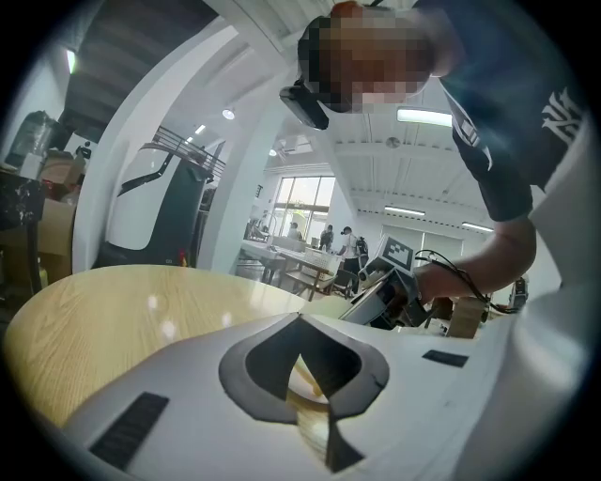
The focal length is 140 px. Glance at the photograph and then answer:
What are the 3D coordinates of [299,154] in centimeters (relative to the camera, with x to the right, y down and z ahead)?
(-4.6, -388.6, 576.9)

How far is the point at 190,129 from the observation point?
4447 mm

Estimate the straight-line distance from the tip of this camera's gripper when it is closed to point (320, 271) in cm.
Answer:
69.5

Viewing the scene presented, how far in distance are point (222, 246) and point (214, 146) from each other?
858.5cm

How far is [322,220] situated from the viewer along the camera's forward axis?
496.9cm

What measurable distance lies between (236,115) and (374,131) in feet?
17.363

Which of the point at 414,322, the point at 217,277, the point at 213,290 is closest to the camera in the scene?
the point at 414,322

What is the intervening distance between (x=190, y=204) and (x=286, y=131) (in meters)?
5.078

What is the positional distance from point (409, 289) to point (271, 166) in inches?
290.64

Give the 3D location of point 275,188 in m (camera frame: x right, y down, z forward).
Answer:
(-1.072, -2.337, 5.969)

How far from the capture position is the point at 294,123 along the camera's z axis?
3828mm

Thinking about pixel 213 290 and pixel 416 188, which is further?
pixel 416 188

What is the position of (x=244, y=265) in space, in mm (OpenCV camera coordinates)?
(-551, 236, 1352)

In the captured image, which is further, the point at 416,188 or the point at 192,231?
the point at 416,188

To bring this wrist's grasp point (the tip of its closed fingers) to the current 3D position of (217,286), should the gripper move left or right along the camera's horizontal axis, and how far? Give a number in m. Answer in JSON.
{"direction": "left", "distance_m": 0.233}

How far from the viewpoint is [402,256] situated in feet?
0.672

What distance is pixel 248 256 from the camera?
3.352 feet

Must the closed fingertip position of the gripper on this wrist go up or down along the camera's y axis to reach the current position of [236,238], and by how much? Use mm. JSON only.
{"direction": "up", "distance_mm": 78}

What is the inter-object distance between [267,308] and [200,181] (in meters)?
1.212

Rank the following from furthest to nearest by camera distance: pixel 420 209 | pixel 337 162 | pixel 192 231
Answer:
pixel 420 209 > pixel 337 162 > pixel 192 231

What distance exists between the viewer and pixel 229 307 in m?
0.267

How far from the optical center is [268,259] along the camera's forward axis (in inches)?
35.96

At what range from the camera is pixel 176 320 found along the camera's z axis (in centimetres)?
16.3

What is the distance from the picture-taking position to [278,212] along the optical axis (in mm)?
5729

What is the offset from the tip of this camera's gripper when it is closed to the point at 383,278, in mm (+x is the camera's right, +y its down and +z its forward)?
(122, 4, 90)

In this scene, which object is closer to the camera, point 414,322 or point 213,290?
point 414,322

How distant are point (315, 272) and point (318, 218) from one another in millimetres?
4110
